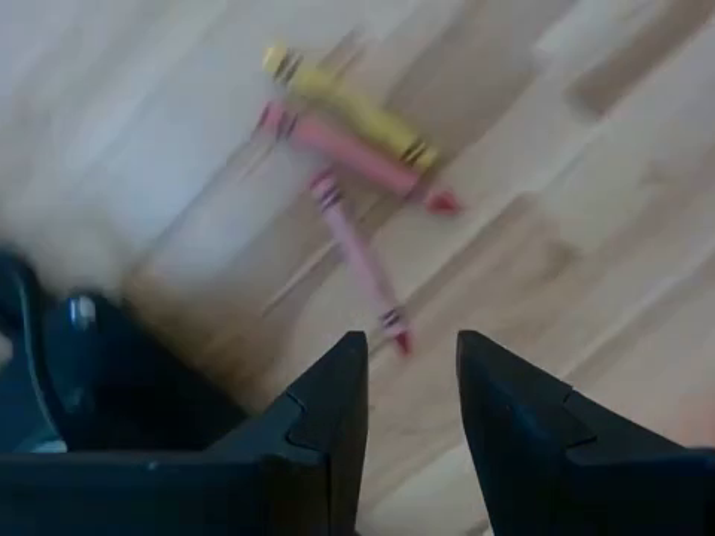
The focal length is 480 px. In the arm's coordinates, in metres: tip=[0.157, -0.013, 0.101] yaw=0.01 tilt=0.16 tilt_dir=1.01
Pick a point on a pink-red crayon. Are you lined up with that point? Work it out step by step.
Pink-red crayon: pixel (325, 188)
Spot straight below the gripper: (375, 260)
Offset right in the picture ≈ -0.022 m
Offset up in the picture ≈ 0.033 m
Picture right, in the arm's axes = (cos(yaw), sin(yaw)) = (cos(0.01), sin(0.01)) = (1.000, 0.010)
Picture up, in the arm's axes = (-sin(yaw), cos(yaw)) = (-0.010, 1.000)
Move = offset right * picture right + offset up * picture up = -0.022 * (1.000, 0.010) + 0.033 * (-0.010, 1.000) = (-0.022, 0.033) m
Goal = tip + move = (0.157, -0.013) + (-0.022, 0.033) = (0.135, 0.020) m
Distance to move = sqrt((-0.022)^2 + 0.033^2) = 0.040 m
Lined up (within 0.02 m)? 0.040 >= 0.02, so no
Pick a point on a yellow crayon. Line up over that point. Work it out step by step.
Yellow crayon: pixel (307, 81)
Spot straight below the gripper: (375, 260)
Offset right in the picture ≈ -0.028 m
Offset up in the picture ≈ 0.076 m
Picture right, in the arm's axes = (cos(yaw), sin(yaw)) = (cos(0.01), sin(0.01)) = (1.000, 0.010)
Picture up, in the arm's axes = (-sin(yaw), cos(yaw)) = (-0.010, 1.000)
Move = offset right * picture right + offset up * picture up = -0.028 * (1.000, 0.010) + 0.076 * (-0.010, 1.000) = (-0.029, 0.076) m
Goal = tip + move = (0.157, -0.013) + (-0.029, 0.076) = (0.128, 0.063) m
Distance to move = sqrt((-0.029)^2 + 0.076^2) = 0.081 m
Lined up already (within 0.02 m)? 0.081 >= 0.02, so no
